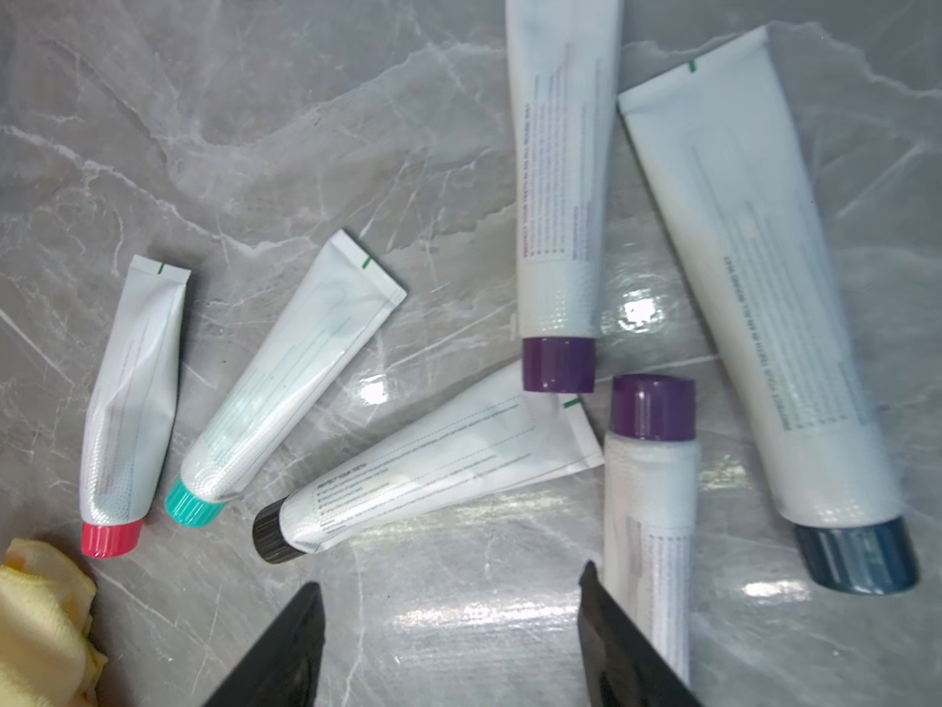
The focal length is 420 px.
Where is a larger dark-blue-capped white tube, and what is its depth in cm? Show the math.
Pixel: (775, 291)
Edges: (690, 62), (850, 593)
Span in pixels = sqrt((850 - 690)**2 + (593 - 62)**2) = 555 px
Physical span ~ 17.1 cm
Distance from the camera = focal length * physical span / span in pixels = 420 * 17.1 / 555 = 12.9 cm
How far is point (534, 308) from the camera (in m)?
0.154
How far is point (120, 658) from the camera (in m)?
0.284
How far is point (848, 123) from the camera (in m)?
0.140
